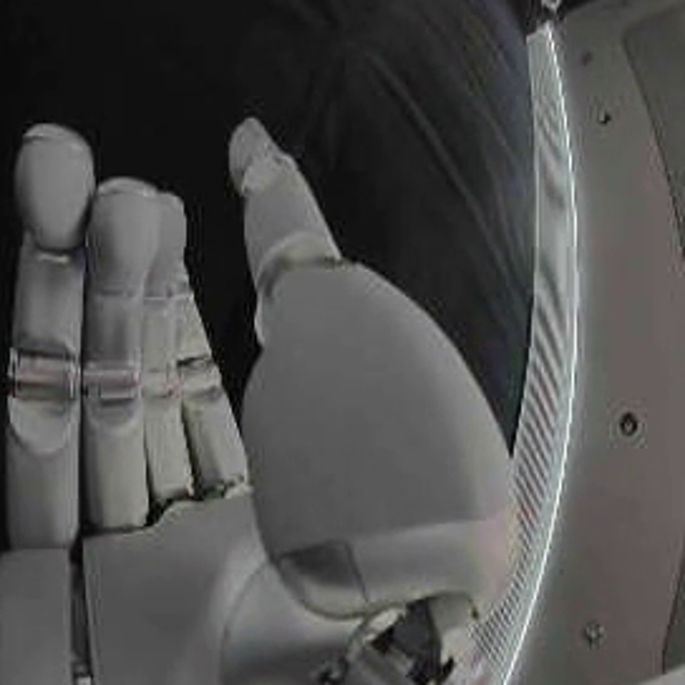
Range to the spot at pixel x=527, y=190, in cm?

179.7 cm

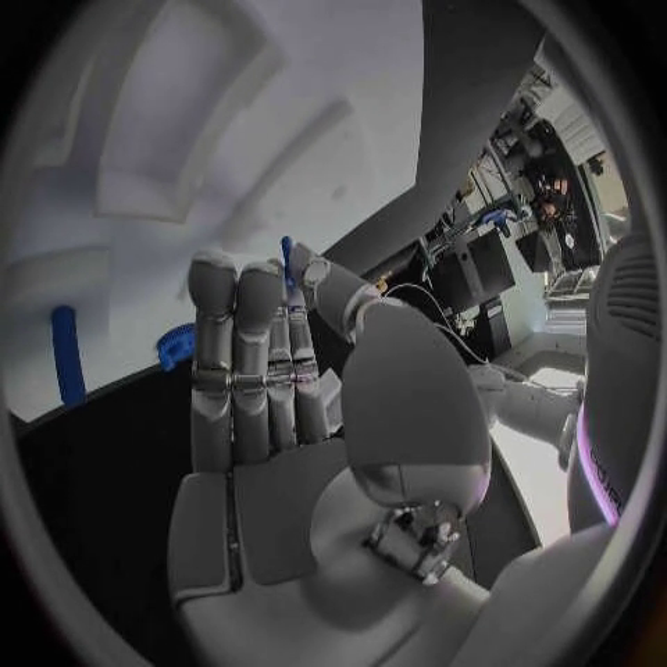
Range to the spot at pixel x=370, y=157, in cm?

11.6 cm

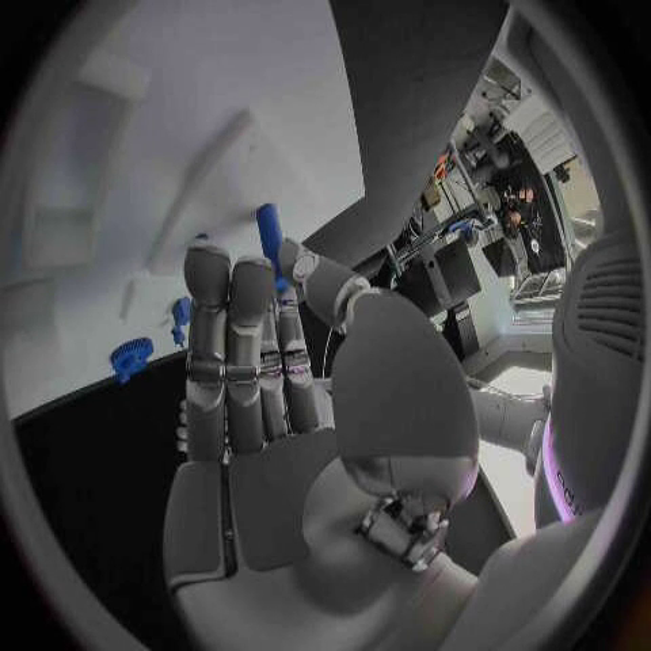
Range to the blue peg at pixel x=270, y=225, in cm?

11.5 cm

